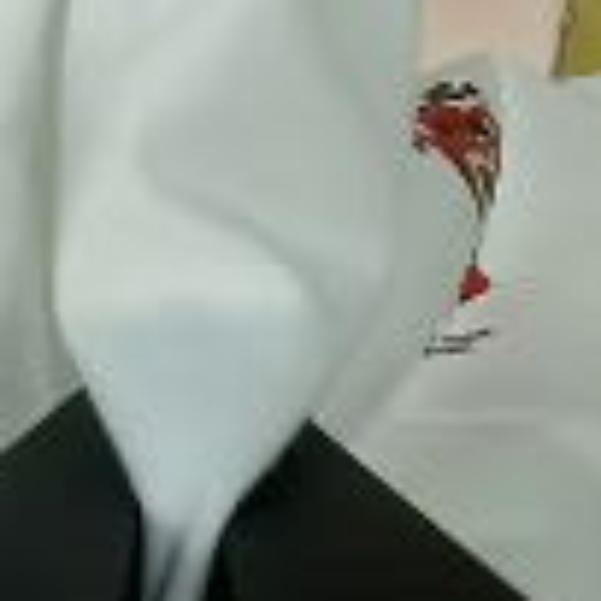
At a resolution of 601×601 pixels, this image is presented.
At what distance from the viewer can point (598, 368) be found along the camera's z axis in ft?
1.38

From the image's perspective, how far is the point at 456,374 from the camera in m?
0.42

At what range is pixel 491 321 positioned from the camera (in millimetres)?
431

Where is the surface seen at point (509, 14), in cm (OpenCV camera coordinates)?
(7.9, -10.8, 51.6)

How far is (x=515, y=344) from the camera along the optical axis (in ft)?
1.40

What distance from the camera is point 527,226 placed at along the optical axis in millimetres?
438

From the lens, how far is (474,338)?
1.410ft

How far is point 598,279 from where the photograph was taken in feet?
1.42

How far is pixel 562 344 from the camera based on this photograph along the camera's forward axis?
42.4 centimetres

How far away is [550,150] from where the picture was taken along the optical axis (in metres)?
0.44
